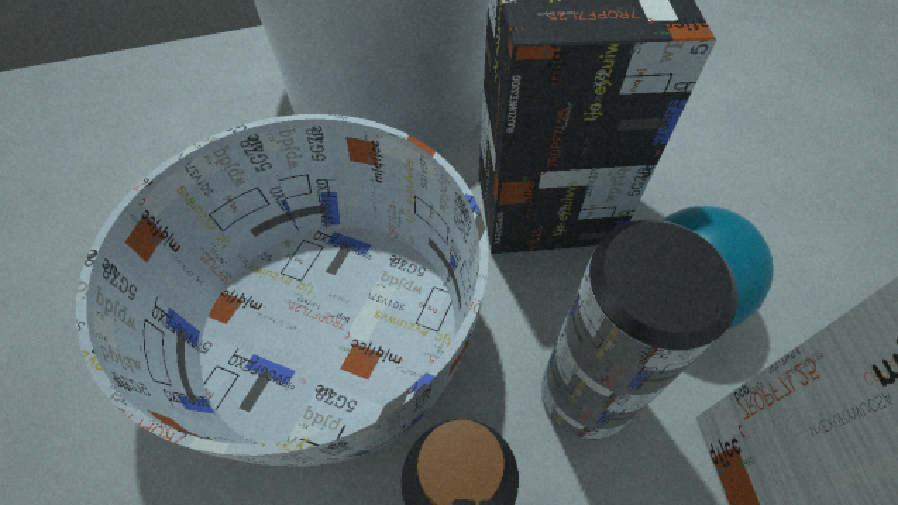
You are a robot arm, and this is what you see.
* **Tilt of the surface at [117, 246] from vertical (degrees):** 3
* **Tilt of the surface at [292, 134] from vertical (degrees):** 3
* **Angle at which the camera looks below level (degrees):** 57
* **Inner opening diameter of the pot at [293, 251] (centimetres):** 16.8
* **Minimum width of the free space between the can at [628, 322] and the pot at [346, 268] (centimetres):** 3.8
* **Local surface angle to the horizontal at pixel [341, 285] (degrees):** 0
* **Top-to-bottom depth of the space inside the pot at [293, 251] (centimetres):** 8.3
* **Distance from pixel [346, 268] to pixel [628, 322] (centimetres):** 20.6
